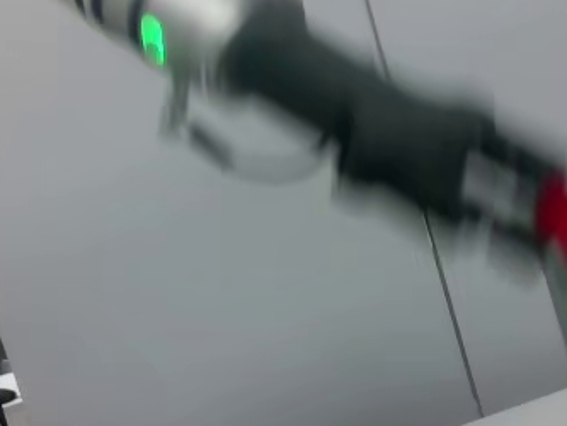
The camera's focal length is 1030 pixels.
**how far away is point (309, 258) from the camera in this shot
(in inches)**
35.7 inches.

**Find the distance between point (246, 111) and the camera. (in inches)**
35.0 inches.

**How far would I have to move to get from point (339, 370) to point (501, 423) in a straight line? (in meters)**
0.165 meters.

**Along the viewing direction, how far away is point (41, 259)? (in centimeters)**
89.9 centimeters.

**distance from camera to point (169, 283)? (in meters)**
0.904 meters.

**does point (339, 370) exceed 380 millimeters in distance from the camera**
Yes.

